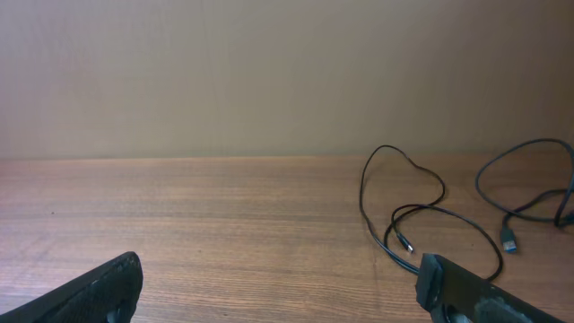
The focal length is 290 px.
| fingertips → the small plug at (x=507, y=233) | 397 millimeters |
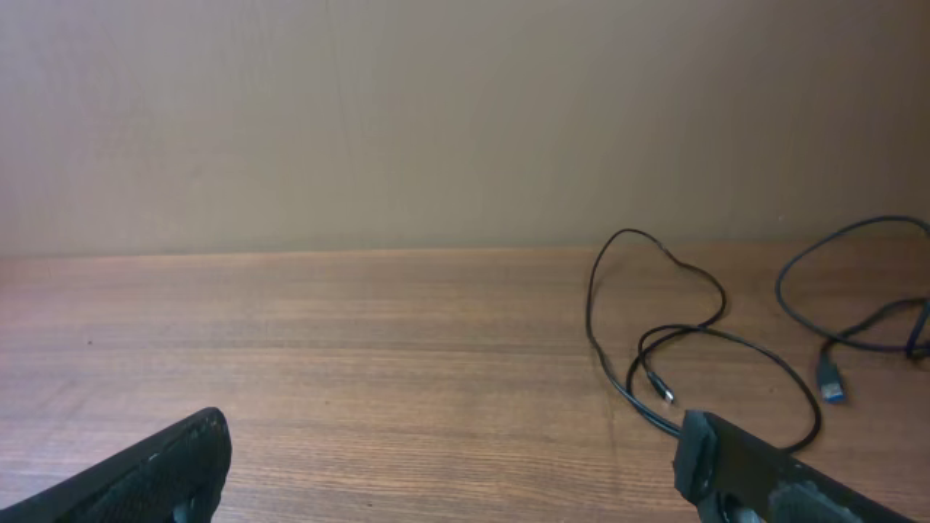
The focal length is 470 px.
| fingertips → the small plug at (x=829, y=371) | 396 millimeters |
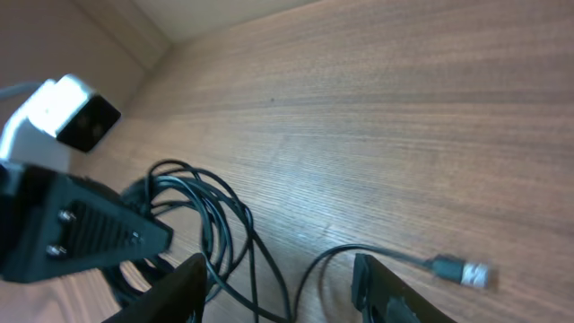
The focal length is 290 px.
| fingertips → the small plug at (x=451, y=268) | 147 millimeters |
